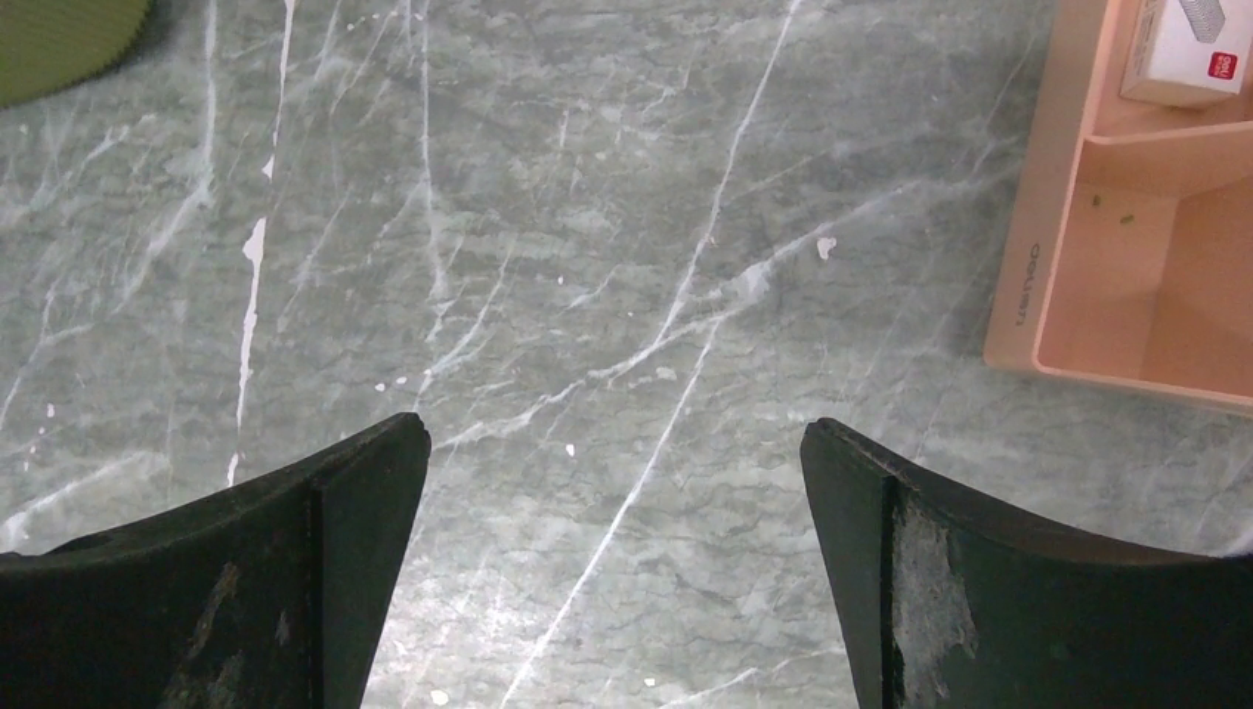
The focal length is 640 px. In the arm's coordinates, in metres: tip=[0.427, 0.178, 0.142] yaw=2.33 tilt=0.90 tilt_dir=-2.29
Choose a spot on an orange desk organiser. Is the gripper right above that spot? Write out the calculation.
Orange desk organiser: pixel (1125, 288)
Spot straight below the gripper: (662, 402)
Gap right in the picture ~ 0.189 m
Gap up in the picture ~ 0.047 m
Picture right, in the arm's axes = (cos(yaw), sin(yaw)) = (cos(2.33), sin(2.33)) = (-0.688, 0.725)
Picture up, in the arm's axes = (-sin(yaw), cos(yaw)) = (-0.725, -0.688)
Move = gap right * picture right + gap up * picture up = 0.189 * (-0.688, 0.725) + 0.047 * (-0.725, -0.688) = (-0.164, 0.105) m
Goal = tip + move = (0.427, 0.178) + (-0.164, 0.105) = (0.263, 0.283) m
Distance to move = sqrt((-0.164)**2 + 0.105**2) = 0.195 m
Lined up (within 0.02 m)? 0.195 >= 0.02, so no
